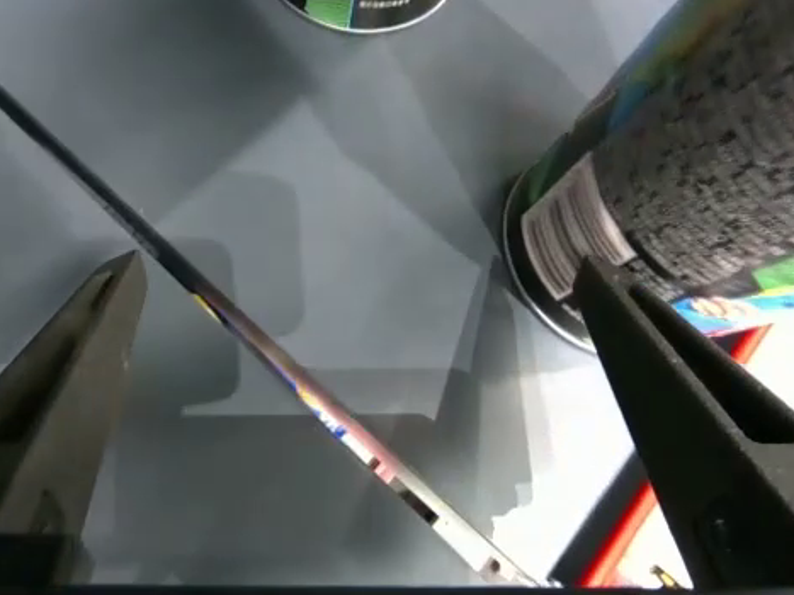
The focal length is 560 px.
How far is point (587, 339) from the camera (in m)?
0.154
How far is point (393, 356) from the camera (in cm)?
15.2
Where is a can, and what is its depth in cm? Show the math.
Position in the image: (351, 7)
Edge pixels: (291, 8), (437, 8)
Apparent span = 437 - 291 = 146 px
True span ≈ 4.8 cm
Depth = focal length · true span / apparent span = 560 · 4.8 / 146 = 18.4 cm
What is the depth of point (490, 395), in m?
0.150
